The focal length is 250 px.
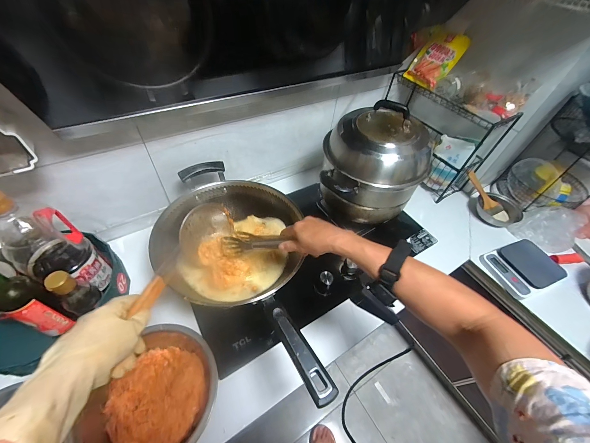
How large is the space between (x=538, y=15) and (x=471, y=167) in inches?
16.54

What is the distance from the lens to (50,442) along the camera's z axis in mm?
222

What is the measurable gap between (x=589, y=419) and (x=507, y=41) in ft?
2.686

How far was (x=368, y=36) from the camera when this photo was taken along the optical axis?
92.2 centimetres

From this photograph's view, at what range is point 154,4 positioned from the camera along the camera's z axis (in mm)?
620

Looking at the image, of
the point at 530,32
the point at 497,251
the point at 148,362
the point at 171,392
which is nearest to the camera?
the point at 171,392

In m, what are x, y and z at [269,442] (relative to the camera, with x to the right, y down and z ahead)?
(-0.115, 1.000, 1.147)

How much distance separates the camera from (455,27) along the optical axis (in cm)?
73.9

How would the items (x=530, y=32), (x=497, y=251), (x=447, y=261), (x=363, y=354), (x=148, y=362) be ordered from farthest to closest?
1. (x=363, y=354)
2. (x=447, y=261)
3. (x=497, y=251)
4. (x=530, y=32)
5. (x=148, y=362)

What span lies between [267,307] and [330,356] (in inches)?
8.34

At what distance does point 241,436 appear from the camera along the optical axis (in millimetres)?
1144

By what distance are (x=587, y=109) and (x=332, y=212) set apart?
750 millimetres

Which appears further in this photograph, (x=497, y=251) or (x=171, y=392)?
(x=497, y=251)

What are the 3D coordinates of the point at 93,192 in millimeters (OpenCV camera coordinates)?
(-522, -76, 656)

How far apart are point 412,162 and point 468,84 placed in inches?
14.35

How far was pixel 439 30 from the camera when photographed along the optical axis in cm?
76.8

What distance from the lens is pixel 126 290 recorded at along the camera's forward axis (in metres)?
0.617

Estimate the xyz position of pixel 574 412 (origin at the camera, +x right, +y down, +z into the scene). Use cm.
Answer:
(21.3, 14.5, 19.2)

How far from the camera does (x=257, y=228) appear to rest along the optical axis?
683mm

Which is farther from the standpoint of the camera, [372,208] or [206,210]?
[372,208]

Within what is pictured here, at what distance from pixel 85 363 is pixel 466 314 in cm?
42.6

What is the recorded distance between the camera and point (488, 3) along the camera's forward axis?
640mm

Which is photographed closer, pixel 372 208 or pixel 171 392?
pixel 171 392
